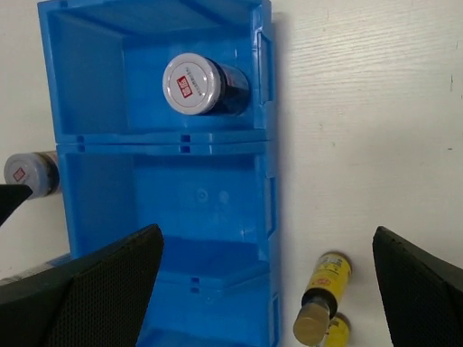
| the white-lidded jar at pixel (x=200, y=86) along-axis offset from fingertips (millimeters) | 222 |
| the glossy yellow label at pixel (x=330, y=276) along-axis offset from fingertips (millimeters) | 87 |
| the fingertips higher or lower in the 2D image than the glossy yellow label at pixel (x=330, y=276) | higher |
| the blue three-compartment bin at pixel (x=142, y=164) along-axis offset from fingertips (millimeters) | 265 |
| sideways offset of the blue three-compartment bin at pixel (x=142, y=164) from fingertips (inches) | 8 left |
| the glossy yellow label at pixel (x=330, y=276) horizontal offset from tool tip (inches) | 2 right |
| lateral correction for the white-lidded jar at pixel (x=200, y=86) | left |
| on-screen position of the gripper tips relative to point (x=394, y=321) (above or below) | above |
